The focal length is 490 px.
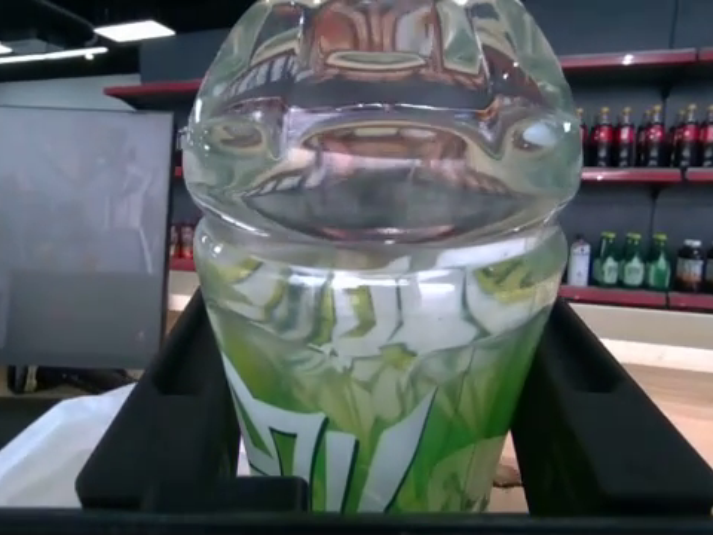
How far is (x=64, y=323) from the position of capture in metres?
0.510

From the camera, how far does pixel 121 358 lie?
1.668 ft

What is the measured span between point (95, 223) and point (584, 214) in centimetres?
176.1

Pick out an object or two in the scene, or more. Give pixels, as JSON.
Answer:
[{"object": "bottle", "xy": [373, 297]}]

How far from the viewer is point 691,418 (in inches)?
19.53

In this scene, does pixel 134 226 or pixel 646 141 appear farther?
pixel 646 141

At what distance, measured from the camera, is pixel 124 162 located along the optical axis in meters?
0.513

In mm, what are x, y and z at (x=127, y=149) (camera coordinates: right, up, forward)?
(-247, 127, 511)

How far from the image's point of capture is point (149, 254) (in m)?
0.514

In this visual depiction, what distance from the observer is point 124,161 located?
1.681ft

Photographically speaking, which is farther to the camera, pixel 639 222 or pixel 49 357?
pixel 639 222

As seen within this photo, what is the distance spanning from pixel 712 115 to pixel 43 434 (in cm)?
199.6

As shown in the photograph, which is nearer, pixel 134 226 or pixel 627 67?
pixel 134 226

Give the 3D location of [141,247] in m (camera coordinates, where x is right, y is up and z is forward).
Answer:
(-0.232, 0.022, 0.514)

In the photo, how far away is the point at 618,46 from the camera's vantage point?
1724mm

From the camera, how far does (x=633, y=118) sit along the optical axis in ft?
5.646

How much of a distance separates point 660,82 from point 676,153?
252mm

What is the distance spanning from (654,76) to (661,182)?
1.153ft
